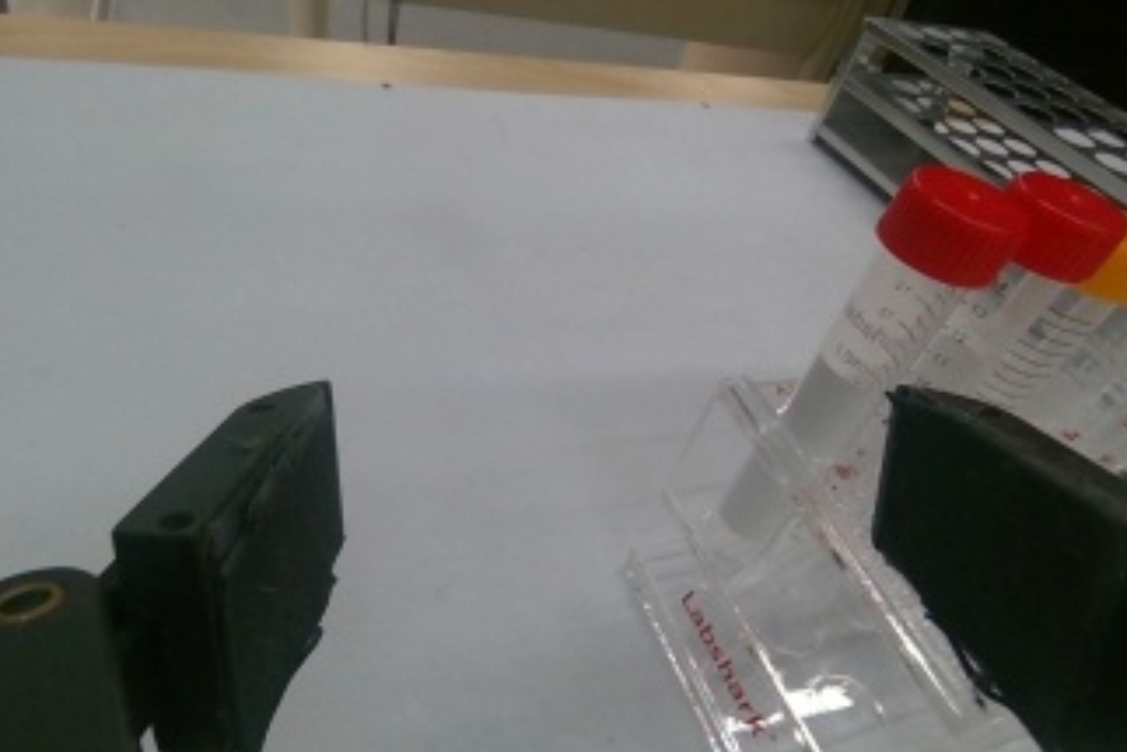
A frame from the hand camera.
Is the width of the red cap at pixel 950,225 shorter than 44 millimeters? Reply YES or NO.
YES.

In which direction, left or right, would the red cap at pixel 950,225 need to slide to be horizontally centred in this wrist-camera image?
Left.

